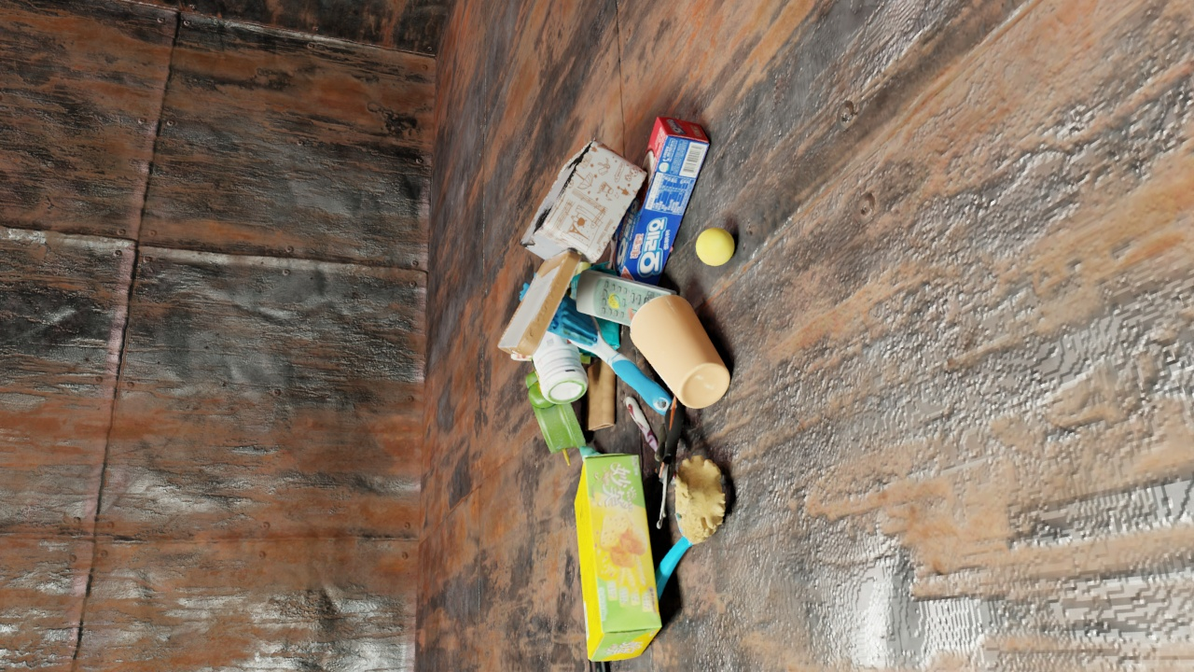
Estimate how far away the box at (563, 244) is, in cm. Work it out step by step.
Edges: (617, 154), (501, 351)
Real size across the line of sight ≈ 28.1 cm
Size in the image = √((617 - 501)² + (351 - 154)²) = 229 px
Focal length ≈ 860 px
Depth = focal length × real size / size in the image = 860 × 28.1 / 229 = 105.5 cm
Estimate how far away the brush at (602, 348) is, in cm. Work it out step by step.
Edges: (554, 314), (671, 400)
Real size across the line of sight ≈ 18.9 cm
Size in the image = √((671 - 554)² + (400 - 314)²) = 145 px
Depth = focal length × real size / size in the image = 860 × 18.9 / 145 = 112.1 cm
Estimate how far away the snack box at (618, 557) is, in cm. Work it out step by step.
Edges: (607, 453), (626, 659)
Real size across the line of sight ≈ 24.9 cm
Size in the image = √((626 - 607)² + (659 - 453)²) = 207 px
Depth = focal length × real size / size in the image = 860 × 24.9 / 207 = 103.4 cm
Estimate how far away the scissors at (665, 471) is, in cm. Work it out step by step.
Edges: (680, 402), (656, 527)
Real size across the line of sight ≈ 13.5 cm
Size in the image = √((680 - 656)² + (527 - 402)²) = 127 px
Depth = focal length × real size / size in the image = 860 × 13.5 / 127 = 91.4 cm
